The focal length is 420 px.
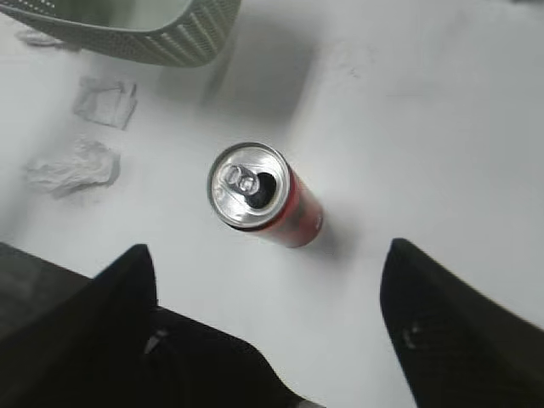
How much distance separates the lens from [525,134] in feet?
1.207

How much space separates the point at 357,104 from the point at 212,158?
15.4 centimetres

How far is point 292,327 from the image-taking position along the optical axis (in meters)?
0.369

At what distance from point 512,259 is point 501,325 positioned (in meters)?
0.309

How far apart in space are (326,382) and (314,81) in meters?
0.282

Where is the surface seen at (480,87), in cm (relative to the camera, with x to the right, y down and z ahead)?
(19.1, -9.3, 38.8)

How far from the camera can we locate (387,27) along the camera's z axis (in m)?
0.424

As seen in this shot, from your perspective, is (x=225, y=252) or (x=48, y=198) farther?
(x=48, y=198)

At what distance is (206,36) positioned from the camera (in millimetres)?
335

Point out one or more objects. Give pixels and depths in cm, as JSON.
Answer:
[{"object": "cola", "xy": [259, 191], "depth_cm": 25.0}]

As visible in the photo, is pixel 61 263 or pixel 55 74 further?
pixel 55 74

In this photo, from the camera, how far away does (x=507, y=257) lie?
1.134 feet

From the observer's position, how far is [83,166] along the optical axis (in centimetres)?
45.8

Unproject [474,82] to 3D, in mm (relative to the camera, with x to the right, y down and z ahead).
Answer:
(186, -99, 390)

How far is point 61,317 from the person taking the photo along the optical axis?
3.17 inches

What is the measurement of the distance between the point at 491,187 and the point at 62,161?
17.12 inches

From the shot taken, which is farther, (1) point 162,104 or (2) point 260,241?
(1) point 162,104

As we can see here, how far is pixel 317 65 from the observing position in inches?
16.91
